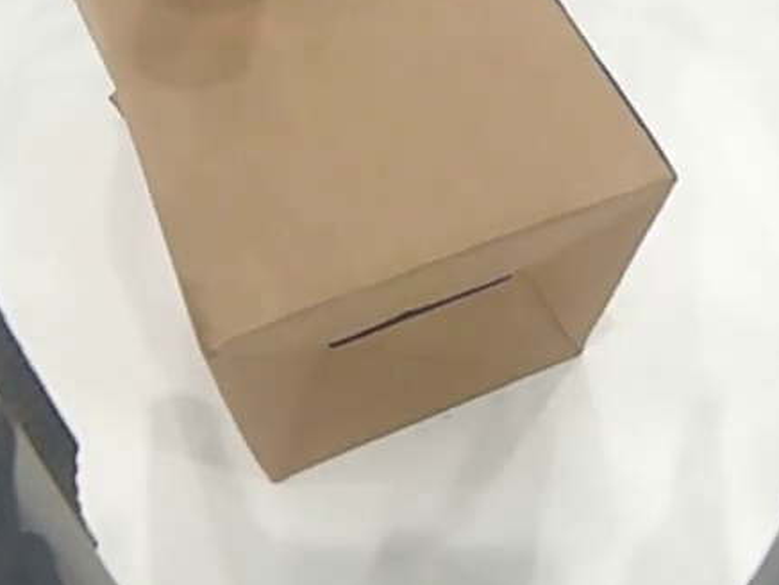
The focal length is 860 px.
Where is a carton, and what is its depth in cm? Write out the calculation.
Position in the image: (385, 126)
Edges: (157, 217), (583, 39)
Size in pixels = sqrt((583 - 157)^2 + (217 - 39)^2) = 462 px
True size: about 8.3 cm
Distance from the camera = focal length * true size / size in pixels = 860 * 8.3 / 462 = 15.5 cm
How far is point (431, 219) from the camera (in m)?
0.14
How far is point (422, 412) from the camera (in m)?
0.19
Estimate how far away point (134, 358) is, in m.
0.20
